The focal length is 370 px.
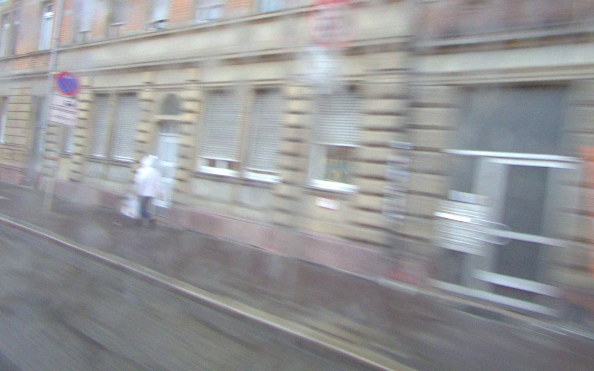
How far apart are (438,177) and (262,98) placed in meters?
4.44

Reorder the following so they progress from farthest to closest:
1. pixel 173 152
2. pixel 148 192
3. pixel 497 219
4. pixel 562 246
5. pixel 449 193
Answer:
pixel 173 152, pixel 148 192, pixel 449 193, pixel 497 219, pixel 562 246

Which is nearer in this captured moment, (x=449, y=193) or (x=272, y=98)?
(x=449, y=193)

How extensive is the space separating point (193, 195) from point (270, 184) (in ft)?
8.07

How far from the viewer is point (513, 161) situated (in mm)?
5562

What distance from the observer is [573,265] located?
4858 millimetres

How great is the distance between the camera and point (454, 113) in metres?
5.98

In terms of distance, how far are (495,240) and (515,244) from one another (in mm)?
284

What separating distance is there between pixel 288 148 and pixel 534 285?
4.86 m

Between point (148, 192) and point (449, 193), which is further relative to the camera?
point (148, 192)

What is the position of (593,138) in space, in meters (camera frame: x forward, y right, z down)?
(4.82, 4.03, -0.62)

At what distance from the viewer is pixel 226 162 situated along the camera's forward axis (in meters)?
9.39

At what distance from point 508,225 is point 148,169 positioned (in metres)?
7.55

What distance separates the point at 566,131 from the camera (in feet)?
17.0

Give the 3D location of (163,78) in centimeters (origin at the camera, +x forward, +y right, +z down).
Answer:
(1015, -360, -279)

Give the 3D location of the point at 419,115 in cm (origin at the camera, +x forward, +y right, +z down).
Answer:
(614, 207, -114)

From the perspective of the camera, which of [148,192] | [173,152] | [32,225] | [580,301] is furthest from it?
[173,152]

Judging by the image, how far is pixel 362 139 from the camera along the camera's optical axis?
6697 millimetres

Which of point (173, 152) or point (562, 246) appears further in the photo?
point (173, 152)

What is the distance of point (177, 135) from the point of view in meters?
10.2

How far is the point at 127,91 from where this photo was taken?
36.3 feet

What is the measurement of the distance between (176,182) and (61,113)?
3.14m

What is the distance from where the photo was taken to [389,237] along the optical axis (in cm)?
619
